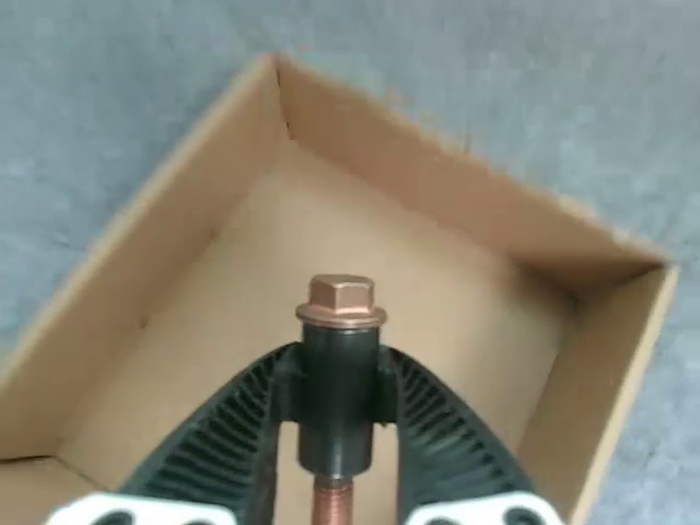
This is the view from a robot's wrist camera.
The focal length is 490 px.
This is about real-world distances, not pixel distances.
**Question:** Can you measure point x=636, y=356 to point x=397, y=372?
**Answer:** ~3.0 inches

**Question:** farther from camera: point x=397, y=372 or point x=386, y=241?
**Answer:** point x=386, y=241

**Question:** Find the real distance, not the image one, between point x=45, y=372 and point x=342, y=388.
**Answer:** ~3.8 inches

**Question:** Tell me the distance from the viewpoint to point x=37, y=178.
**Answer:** ~8.2 inches

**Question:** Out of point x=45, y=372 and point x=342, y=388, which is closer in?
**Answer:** point x=342, y=388

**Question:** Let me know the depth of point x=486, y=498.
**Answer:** ~3.0 inches

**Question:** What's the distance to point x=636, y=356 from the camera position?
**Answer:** ~5.6 inches

